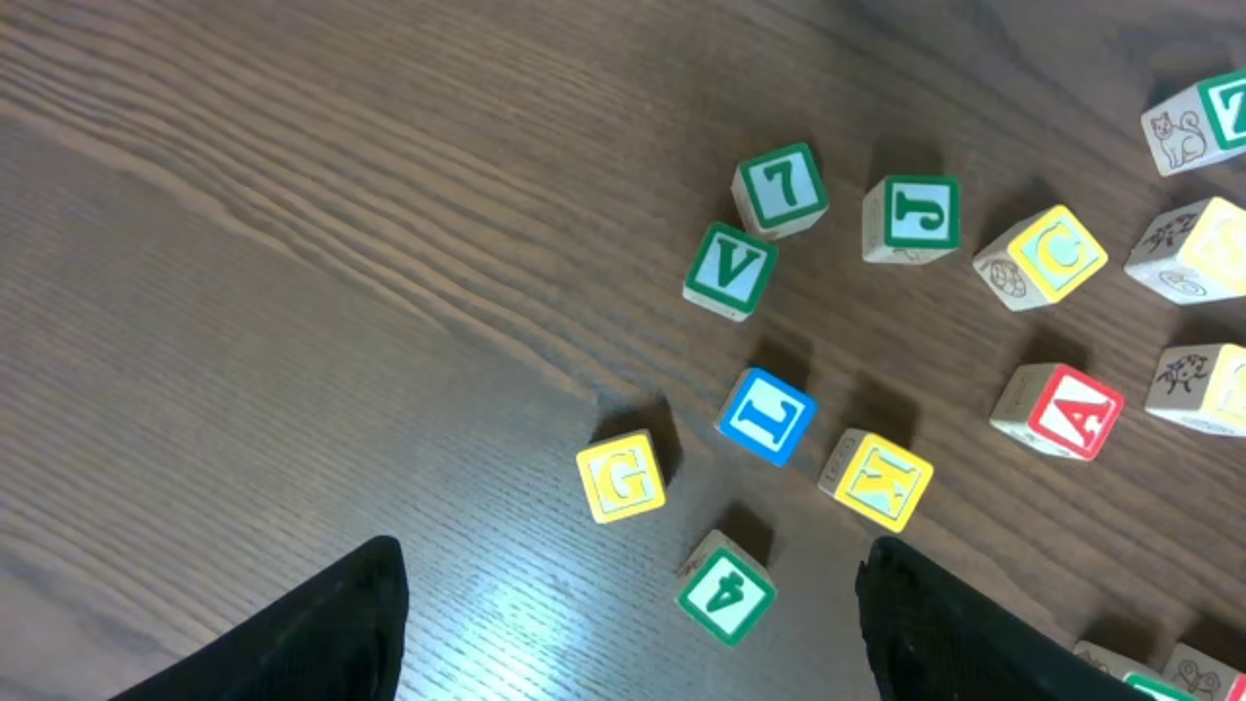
Question: The block @ column 1044, row 256 would end up on which side, right or left, if the picture were turned through 360°?
Answer: Right.

Question: Sliding the block @ column 1044, row 256 toward the yellow-faced cube @ column 620, row 476? Push it left or right, as the camera sees it?
Answer: Left.

Question: After an up-down flip of the picture, where would the green-lettered cube @ column 910, row 211 sit relative to the yellow-faced cube @ column 620, row 476: right or left?
Answer: Right.

